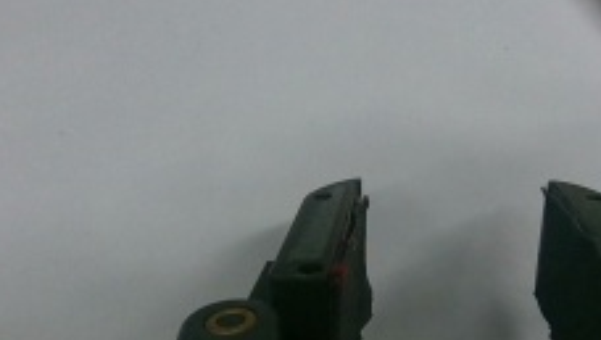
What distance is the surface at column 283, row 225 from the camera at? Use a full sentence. The range from the camera to the surface at column 283, row 225 is 12.8 centimetres.
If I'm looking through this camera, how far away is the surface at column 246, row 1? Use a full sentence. The surface at column 246, row 1 appears at a camera distance of 16.2 centimetres.
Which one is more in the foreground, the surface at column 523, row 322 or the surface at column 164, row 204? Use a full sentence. The surface at column 523, row 322 and the surface at column 164, row 204 differ in depth, and the closer of them is the surface at column 523, row 322.
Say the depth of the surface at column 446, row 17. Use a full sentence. The picture puts the surface at column 446, row 17 at a depth of 15.0 centimetres.
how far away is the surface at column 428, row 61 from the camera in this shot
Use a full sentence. The surface at column 428, row 61 sits 14.4 centimetres from the camera.
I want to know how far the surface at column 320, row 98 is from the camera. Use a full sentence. The picture puts the surface at column 320, row 98 at a depth of 14.3 centimetres.
